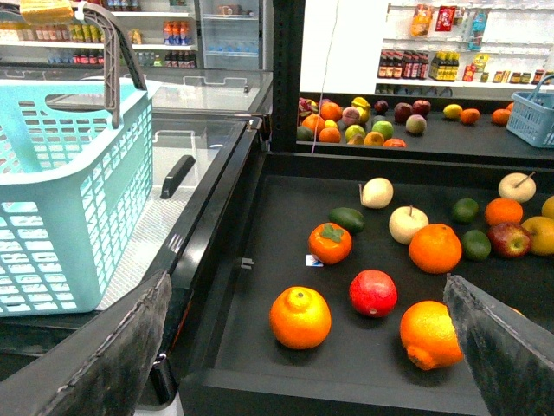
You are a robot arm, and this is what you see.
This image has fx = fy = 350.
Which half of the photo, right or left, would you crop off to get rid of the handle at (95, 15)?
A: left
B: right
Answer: A
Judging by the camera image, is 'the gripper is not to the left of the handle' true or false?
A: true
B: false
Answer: A
